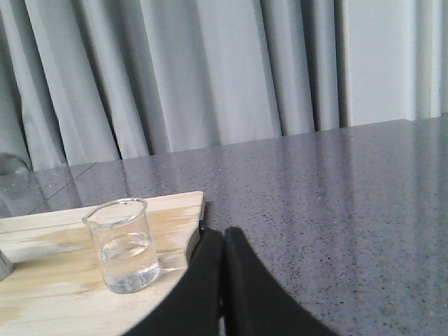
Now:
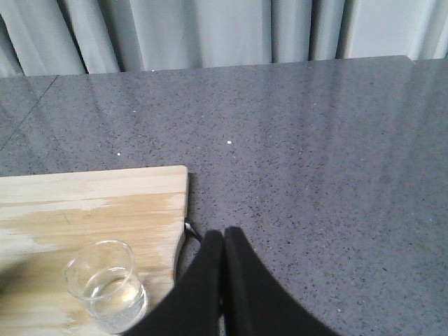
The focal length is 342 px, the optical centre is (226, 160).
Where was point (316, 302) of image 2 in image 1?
[333, 268]
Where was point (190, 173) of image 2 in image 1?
[206, 201]
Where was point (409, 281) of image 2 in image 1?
[429, 246]
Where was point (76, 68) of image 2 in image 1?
[112, 156]
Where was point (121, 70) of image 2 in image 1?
[150, 153]
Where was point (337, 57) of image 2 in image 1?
[340, 127]
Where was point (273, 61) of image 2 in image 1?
[283, 135]
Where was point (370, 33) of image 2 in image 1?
[365, 103]
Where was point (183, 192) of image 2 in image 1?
[198, 205]
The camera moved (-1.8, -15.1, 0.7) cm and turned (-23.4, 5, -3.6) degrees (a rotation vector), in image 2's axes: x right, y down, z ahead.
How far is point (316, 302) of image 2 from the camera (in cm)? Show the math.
Match in image 1: (333, 268)
Lens distortion: small
With the camera's turn undone = (333, 268) rotated by (23.4, -5, 3.6) degrees = (295, 129)
Shift in y = 129 - 302 = -173 px
Pixels from centre = 129 - 160 = -31 px
Depth = (focal length × move down - pixels from centre × move ahead) / shift = (342 × (-15.1) - (-31) × 0.7) / (-173) = (-5164.2 - (-21.7)) / (-173) = -5142.5 / (-173) = 29.7 cm
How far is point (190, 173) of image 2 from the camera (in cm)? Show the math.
Match in image 1: (206, 201)
Lens distortion: small
With the camera's turn undone = (206, 201) rotated by (23.4, -5, 3.6) degrees = (176, 56)
Shift in y = 56 - 173 = -117 px
Pixels from centre = 56 - 160 = -104 px
Depth = (focal length × move down - pixels from centre × move ahead) / shift = (342 × (-15.1) - (-104) × 0.7) / (-117) = (-5164.2 - (-72.8)) / (-117) = -5091.4 / (-117) = 43.5 cm
